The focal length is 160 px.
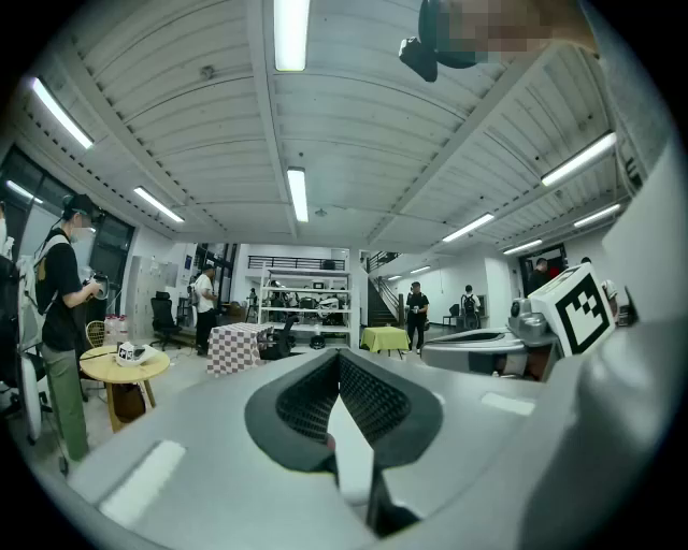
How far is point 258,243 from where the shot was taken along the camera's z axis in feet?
13.249

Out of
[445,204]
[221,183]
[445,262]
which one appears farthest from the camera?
[445,262]

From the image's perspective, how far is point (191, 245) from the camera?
4366 mm

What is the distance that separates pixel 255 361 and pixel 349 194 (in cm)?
279.2

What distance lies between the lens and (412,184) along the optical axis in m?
2.207

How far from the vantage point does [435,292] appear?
5515 mm

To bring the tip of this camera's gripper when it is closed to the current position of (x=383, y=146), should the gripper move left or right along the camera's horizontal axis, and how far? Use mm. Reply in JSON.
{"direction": "right", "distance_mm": 517}

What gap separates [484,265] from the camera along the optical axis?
3.743 meters

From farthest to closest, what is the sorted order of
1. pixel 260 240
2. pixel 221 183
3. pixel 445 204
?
pixel 260 240 > pixel 445 204 > pixel 221 183

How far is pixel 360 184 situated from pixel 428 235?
2.639m

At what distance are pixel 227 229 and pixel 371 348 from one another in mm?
4388

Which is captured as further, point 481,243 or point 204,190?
point 481,243

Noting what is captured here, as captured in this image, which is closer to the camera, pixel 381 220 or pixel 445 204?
pixel 445 204

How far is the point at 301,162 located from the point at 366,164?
0.859 m

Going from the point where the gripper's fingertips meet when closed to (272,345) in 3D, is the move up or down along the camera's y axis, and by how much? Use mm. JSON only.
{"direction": "down", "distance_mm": 1120}

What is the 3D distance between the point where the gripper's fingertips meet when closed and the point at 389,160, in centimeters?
235.8

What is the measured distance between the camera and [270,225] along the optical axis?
3.580 metres

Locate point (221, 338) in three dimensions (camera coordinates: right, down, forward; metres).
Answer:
(-1.459, 0.853, 1.667)

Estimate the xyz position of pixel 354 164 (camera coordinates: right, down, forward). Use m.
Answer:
(0.200, -1.416, 1.930)

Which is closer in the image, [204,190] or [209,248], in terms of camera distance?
[204,190]

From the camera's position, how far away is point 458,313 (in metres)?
4.404

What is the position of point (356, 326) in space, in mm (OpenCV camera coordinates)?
(399, 1299, 3650)

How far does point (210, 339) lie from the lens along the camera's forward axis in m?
1.638

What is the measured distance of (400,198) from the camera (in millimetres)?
2570

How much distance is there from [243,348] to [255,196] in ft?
7.936

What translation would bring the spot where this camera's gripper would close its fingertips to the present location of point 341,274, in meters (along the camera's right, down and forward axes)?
(0.038, 0.034, 3.569)

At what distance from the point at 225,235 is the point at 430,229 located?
5.305 meters
